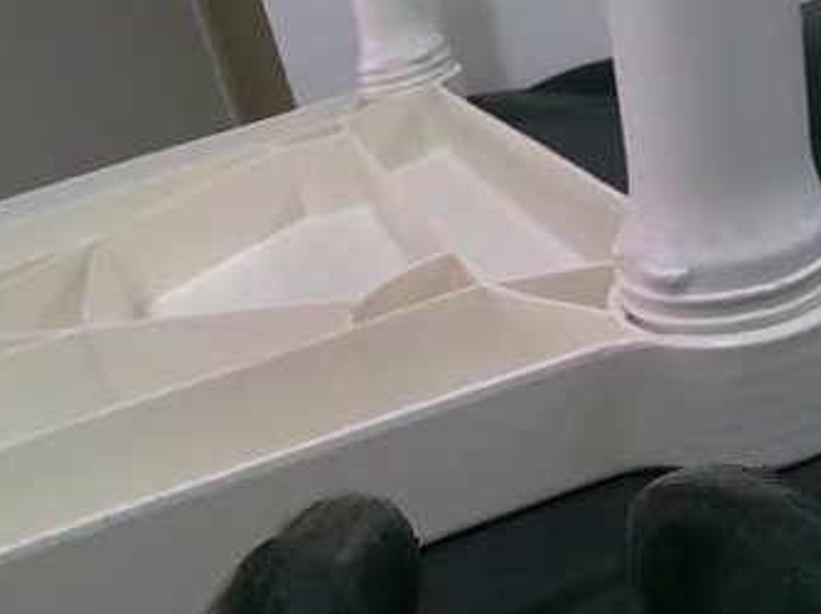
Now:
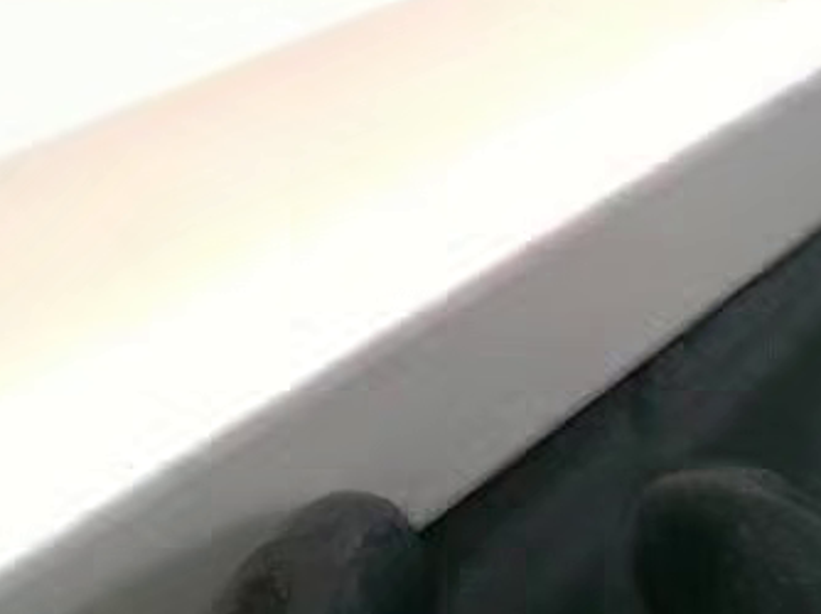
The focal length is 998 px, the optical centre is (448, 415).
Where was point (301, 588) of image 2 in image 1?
on the gripper
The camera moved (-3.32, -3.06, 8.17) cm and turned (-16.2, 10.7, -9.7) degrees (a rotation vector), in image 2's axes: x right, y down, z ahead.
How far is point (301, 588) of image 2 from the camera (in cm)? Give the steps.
Same point in image 1: it moves with the camera, so can't triangulate
Depth by eye ≈ 7.4 cm
